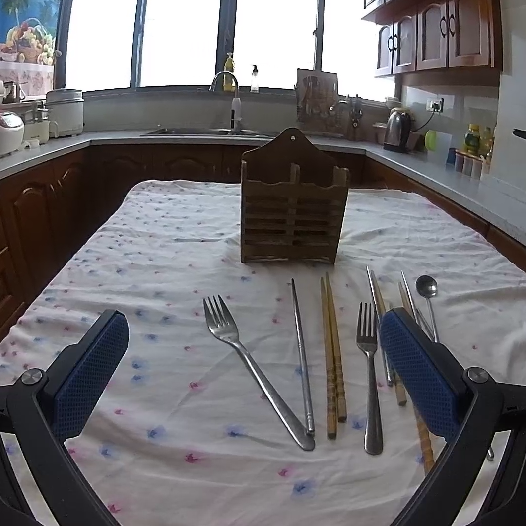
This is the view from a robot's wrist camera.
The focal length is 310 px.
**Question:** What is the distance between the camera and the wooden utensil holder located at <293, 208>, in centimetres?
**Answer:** Depth: 41.0 cm.

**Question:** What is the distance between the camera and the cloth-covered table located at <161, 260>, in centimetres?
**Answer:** Depth: 41.4 cm.

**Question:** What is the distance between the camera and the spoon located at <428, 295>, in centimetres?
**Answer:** Depth: 35.9 cm.

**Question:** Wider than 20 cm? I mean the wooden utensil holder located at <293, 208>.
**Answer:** No

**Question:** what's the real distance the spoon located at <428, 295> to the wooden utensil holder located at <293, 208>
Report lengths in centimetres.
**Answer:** The distance is about 22.4 cm.

